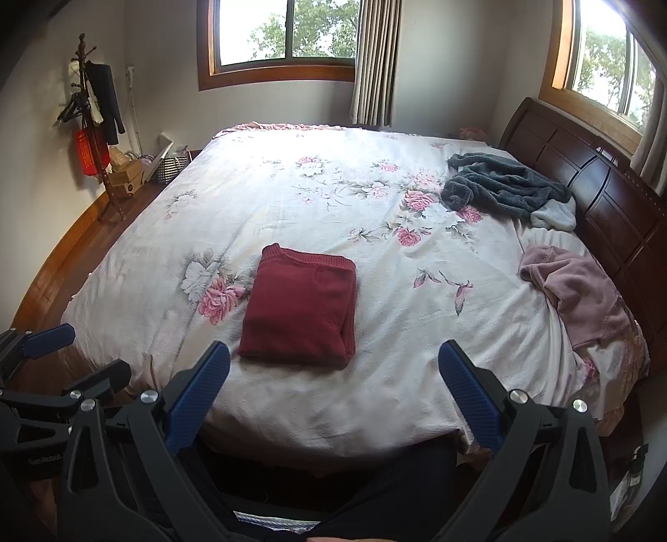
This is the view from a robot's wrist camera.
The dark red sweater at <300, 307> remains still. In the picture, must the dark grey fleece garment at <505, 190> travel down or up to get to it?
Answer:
down
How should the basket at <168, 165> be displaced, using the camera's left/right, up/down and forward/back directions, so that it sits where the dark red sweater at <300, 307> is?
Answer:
right 140.8 cm / down 103.5 cm / back 122.2 cm
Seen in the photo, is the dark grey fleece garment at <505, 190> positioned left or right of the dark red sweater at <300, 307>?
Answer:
right
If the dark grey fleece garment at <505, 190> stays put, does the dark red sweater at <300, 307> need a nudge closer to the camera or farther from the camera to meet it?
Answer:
farther
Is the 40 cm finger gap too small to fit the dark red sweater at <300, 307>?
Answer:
no
